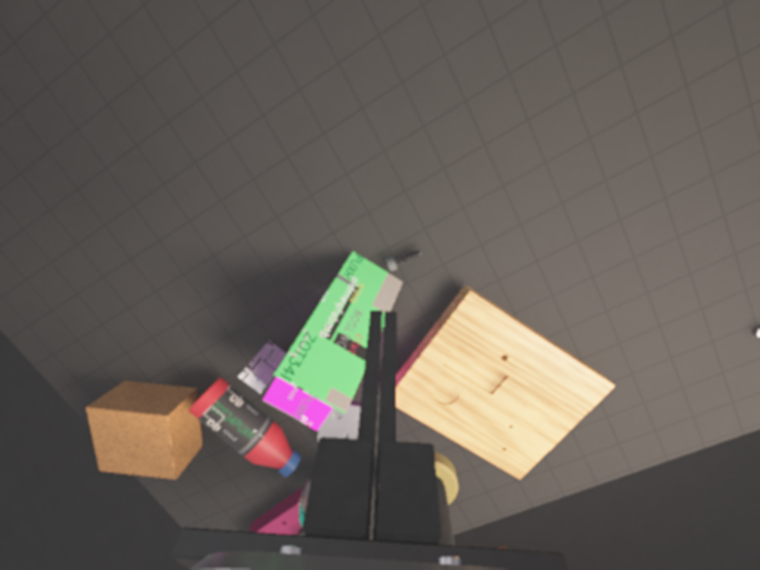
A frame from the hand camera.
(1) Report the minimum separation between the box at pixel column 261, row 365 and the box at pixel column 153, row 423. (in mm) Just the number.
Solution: 116
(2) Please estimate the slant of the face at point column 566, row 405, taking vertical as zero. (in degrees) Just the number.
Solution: 90
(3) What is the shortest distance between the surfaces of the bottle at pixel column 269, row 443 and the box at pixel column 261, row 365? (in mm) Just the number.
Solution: 62
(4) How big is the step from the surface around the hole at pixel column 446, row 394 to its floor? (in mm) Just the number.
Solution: 3
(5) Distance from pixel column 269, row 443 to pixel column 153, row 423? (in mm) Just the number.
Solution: 135
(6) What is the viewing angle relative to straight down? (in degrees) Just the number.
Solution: 16
